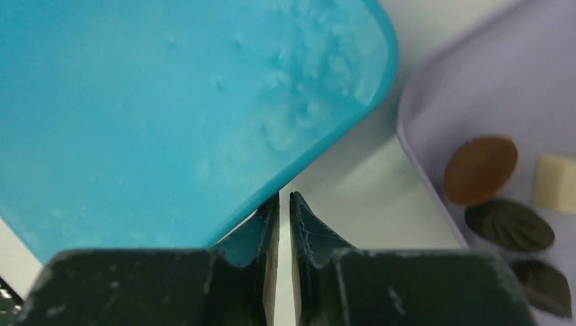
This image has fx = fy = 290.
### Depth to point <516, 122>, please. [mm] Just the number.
141

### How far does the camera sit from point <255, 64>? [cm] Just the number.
11.5

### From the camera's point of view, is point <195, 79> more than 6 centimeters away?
Yes

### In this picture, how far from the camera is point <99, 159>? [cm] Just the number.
13.3

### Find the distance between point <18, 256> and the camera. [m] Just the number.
0.225

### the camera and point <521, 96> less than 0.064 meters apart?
No

